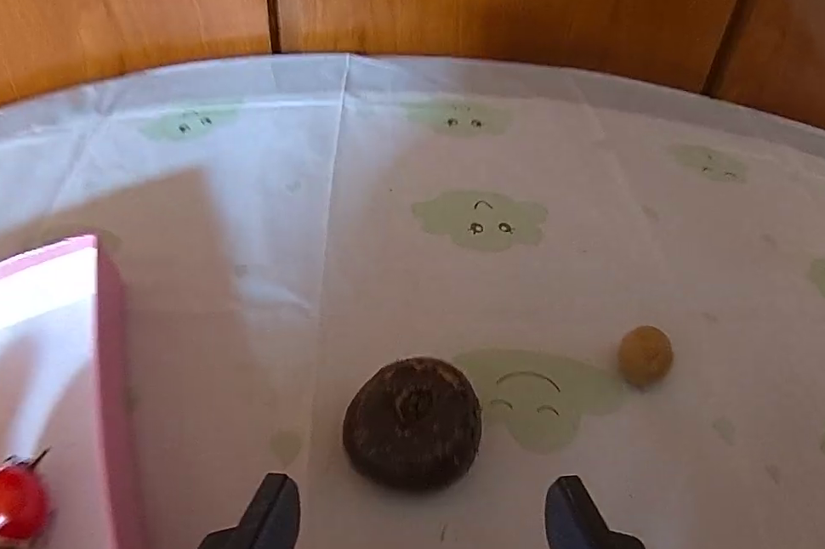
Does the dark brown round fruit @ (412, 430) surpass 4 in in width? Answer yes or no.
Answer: no
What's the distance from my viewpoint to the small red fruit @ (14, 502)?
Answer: around 4.8 in
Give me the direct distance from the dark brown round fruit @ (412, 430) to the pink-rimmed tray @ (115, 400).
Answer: around 4.0 in
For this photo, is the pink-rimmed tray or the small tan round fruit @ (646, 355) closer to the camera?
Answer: the pink-rimmed tray
